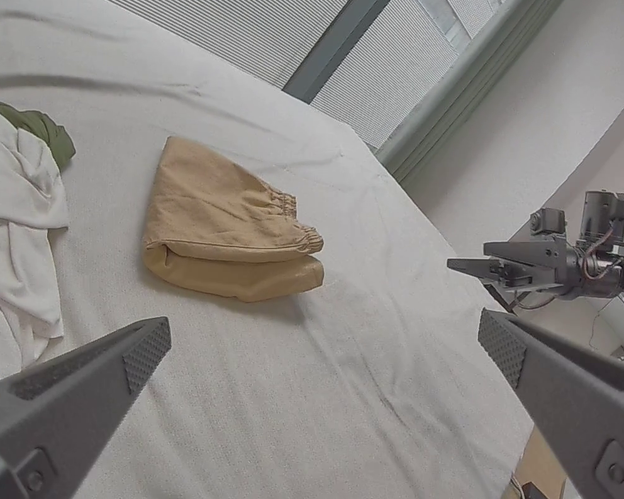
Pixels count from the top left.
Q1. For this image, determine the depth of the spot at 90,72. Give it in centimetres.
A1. 45.5 cm

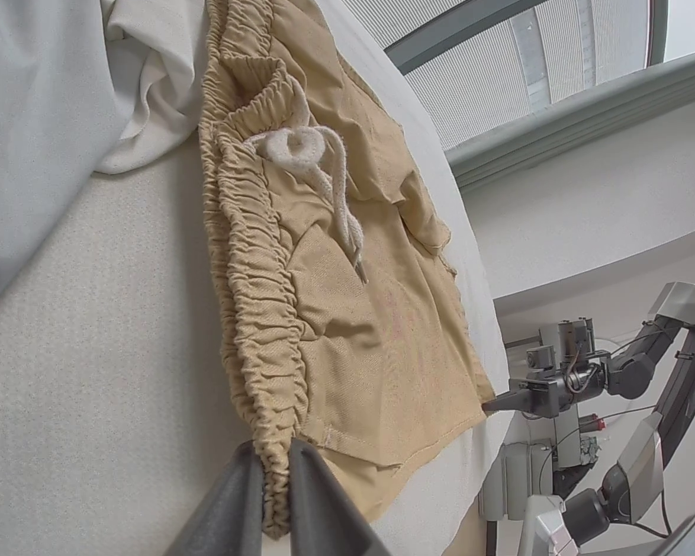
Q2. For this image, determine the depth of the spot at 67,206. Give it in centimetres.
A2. 7.0 cm

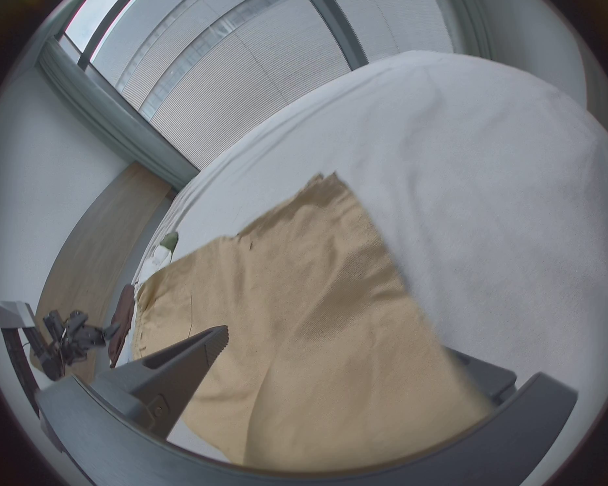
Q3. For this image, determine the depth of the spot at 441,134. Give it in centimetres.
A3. 14.2 cm

